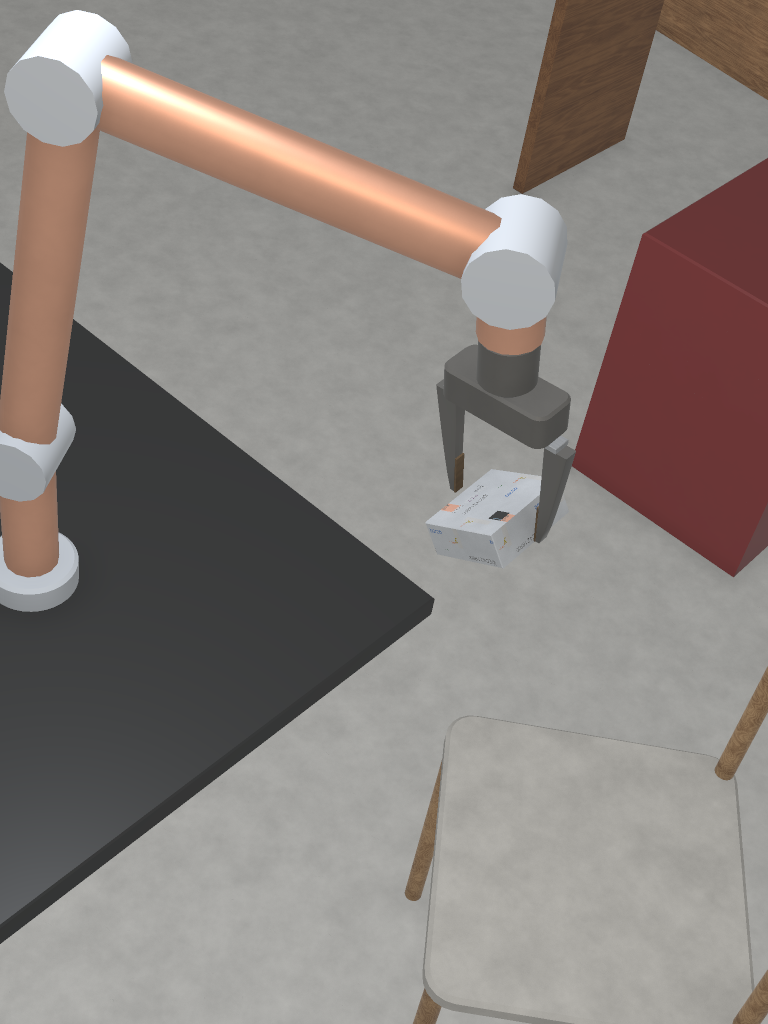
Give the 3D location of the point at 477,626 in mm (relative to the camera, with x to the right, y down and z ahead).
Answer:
(181, 222, 2782)

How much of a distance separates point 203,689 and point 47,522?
0.748 ft

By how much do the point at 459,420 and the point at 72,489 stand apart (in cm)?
54.4

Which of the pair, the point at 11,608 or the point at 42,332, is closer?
the point at 42,332

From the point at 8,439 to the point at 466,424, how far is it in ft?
6.373

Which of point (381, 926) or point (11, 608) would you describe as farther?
point (381, 926)

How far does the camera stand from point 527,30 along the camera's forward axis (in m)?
4.577

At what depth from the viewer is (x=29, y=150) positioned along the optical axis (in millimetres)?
1121

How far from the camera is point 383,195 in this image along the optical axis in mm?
1078

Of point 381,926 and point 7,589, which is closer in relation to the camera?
point 7,589

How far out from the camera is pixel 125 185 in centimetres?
366.9

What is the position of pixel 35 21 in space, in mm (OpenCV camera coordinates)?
(-1019, -1435, 4195)

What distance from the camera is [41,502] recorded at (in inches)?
55.21

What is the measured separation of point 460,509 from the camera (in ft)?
4.292

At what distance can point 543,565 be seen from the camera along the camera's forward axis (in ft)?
9.583

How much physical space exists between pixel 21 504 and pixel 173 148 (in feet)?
1.493

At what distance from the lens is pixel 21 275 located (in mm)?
1203

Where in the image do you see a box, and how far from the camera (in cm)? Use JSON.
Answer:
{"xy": [490, 519], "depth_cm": 127.2}
